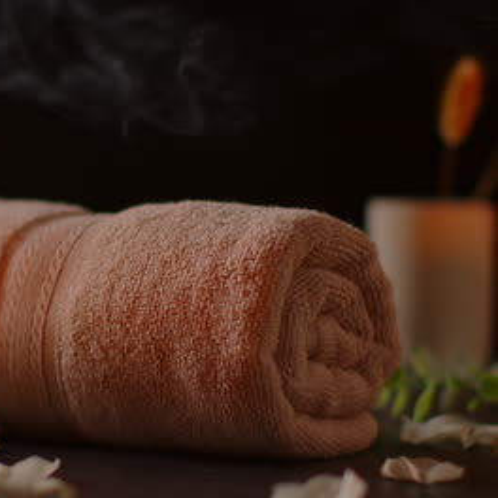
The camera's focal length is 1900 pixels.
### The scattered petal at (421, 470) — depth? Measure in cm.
Depth: 69 centimeters.

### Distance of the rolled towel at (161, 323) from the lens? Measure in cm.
Roughly 70 centimeters.

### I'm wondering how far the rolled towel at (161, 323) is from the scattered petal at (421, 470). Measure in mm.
The distance is about 108 millimeters.

